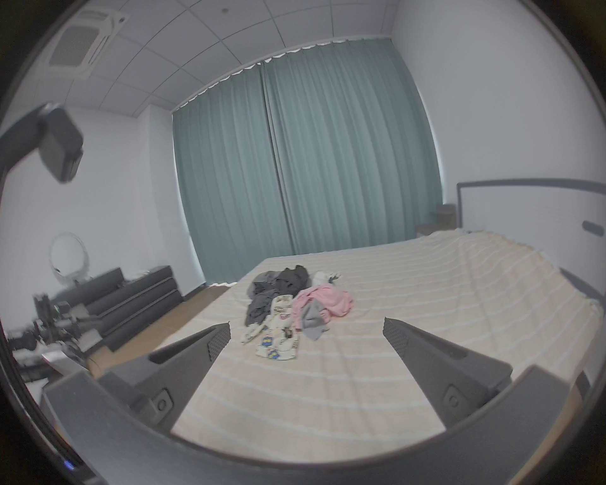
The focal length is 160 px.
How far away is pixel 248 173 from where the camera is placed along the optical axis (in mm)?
1765

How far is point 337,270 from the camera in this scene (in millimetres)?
1067

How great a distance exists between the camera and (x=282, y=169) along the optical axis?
1.671 m

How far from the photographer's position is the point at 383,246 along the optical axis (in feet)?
4.389

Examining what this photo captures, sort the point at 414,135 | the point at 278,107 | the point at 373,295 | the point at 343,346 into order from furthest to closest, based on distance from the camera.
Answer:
the point at 278,107
the point at 414,135
the point at 373,295
the point at 343,346

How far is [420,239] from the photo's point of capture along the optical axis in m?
1.226

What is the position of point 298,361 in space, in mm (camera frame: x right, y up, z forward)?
(-12, -365, 435)

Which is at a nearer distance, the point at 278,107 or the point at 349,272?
the point at 349,272

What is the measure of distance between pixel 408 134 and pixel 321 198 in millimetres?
1185

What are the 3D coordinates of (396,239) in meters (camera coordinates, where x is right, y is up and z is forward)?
(1.014, 0.033, 1.614)

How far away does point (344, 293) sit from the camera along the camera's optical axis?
0.674m

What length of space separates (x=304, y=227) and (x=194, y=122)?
2.210 metres

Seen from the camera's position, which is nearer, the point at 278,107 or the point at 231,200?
the point at 278,107

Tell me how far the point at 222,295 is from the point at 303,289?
2.131ft

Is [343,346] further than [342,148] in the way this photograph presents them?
No

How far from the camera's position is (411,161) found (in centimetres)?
141.2

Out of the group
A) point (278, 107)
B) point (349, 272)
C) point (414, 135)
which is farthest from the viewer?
point (278, 107)

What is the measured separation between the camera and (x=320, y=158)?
1575 millimetres

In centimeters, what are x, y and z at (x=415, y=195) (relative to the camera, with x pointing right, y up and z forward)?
(121.3, 50.0, 150.3)

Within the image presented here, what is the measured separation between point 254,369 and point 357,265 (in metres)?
0.865

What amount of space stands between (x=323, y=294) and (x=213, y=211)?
198.0 centimetres

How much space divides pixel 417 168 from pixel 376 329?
5.640 feet

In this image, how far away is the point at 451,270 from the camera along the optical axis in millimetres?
669
